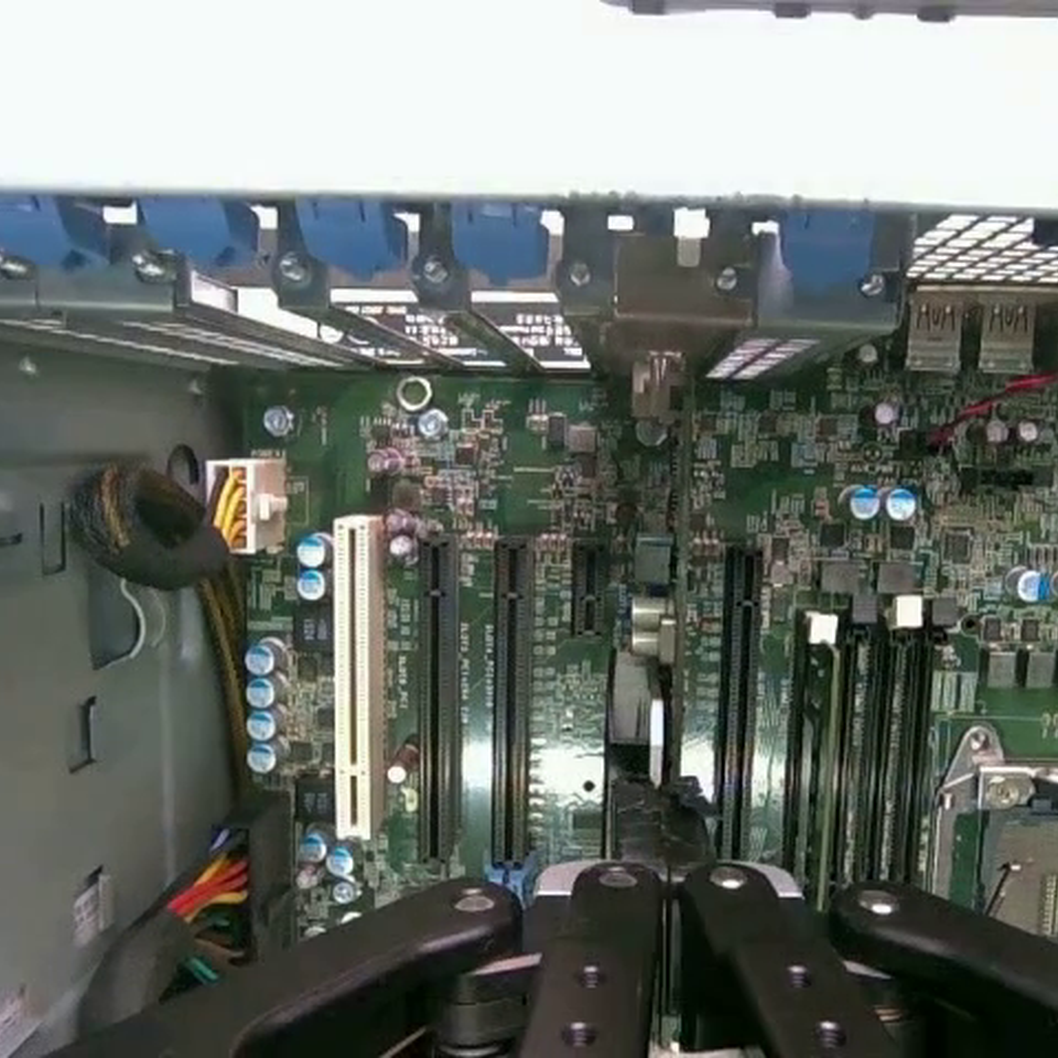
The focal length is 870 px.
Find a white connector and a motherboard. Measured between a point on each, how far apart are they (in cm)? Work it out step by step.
White connector: pixel (267, 505), depth ≈ 21.8 cm
Motherboard: pixel (922, 655), depth ≈ 23.3 cm
Gap in the image plane ≈ 17.5 cm
Depth gap = 23.3 − 21.8 = 1.5 cm
Total distance = √(gap in the image plane² + depth gap²) = √(17.5² + 1.5²) = 17.6 cm
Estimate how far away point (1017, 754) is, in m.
0.237
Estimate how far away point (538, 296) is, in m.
0.123
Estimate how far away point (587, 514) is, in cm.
23.4
